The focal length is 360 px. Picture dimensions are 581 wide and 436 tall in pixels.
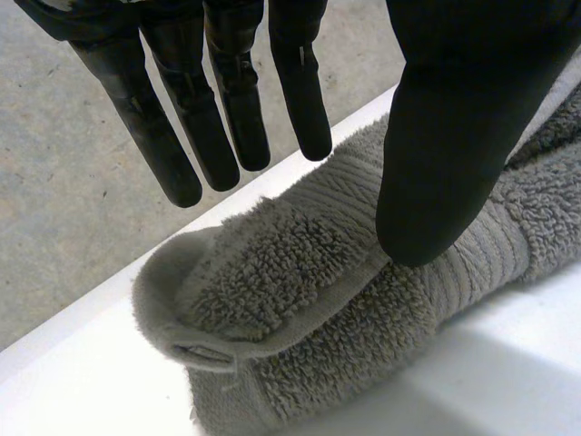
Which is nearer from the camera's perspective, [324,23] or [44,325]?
[44,325]

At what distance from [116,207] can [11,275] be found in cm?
14.9

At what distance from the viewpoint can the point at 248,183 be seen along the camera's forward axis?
1.896 feet

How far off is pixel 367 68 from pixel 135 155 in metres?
0.451

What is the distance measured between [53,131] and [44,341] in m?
0.261

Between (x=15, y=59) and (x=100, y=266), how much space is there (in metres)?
0.278

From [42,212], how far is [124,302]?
180 mm

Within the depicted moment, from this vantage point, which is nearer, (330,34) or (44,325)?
(44,325)

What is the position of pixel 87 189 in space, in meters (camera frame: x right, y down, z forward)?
(-0.276, -0.043, 0.479)

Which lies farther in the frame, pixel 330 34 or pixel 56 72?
pixel 330 34

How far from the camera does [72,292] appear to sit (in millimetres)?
477

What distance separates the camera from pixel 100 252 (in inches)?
19.31

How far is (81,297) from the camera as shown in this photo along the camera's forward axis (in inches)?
18.84

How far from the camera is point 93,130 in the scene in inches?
18.79

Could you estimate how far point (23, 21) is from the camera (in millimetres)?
435

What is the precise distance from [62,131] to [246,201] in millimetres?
256

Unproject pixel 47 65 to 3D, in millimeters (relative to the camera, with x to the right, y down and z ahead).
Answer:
(-310, -197, 449)

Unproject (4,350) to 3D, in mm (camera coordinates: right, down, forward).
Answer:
(-356, 161, 439)

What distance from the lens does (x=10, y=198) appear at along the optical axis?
0.441m

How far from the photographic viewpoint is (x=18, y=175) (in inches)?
17.44

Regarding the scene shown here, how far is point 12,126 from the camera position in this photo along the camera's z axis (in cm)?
43.7
